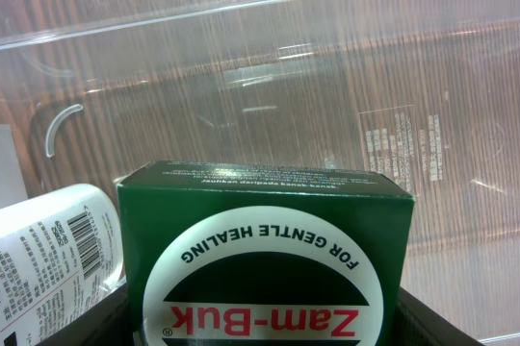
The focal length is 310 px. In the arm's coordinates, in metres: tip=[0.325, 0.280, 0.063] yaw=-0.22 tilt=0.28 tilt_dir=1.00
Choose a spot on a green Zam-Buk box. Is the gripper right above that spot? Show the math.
Green Zam-Buk box: pixel (266, 245)
Spot straight below the gripper: (268, 286)
Offset right in the picture: about -0.002 m
Offset up in the picture: about 0.023 m
Picture right, in the arm's axes = (cos(yaw), sin(yaw)) = (cos(-0.22), sin(-0.22)) = (0.976, -0.218)
Picture up, in the arm's axes = (-sin(yaw), cos(yaw)) = (0.218, 0.976)
Move = offset right * picture right + offset up * picture up = -0.002 * (0.976, -0.218) + 0.023 * (0.218, 0.976) = (0.003, 0.023) m
New position = tip + move = (0.325, 0.280) + (0.003, 0.023) = (0.328, 0.303) m
Distance to move = sqrt(0.003^2 + 0.023^2) = 0.023 m
Lined up (within 0.02 m)? 0.023 >= 0.02, so no
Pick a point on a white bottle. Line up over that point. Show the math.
White bottle: pixel (43, 256)
Spot straight below the gripper: (268, 286)
Offset right in the picture: about -0.077 m
Offset up in the picture: about 0.002 m
Picture right, in the arm's axes = (cos(yaw), sin(yaw)) = (cos(-0.22), sin(-0.22)) = (0.976, -0.218)
Picture up, in the arm's axes = (-sin(yaw), cos(yaw)) = (0.218, 0.976)
Move = offset right * picture right + offset up * picture up = -0.077 * (0.976, -0.218) + 0.002 * (0.218, 0.976) = (-0.075, 0.019) m
New position = tip + move = (0.325, 0.280) + (-0.075, 0.019) = (0.250, 0.299) m
Distance to move = sqrt((-0.075)^2 + 0.019^2) = 0.077 m
Lined up before moving (within 0.02 m)? 0.077 >= 0.02, so no
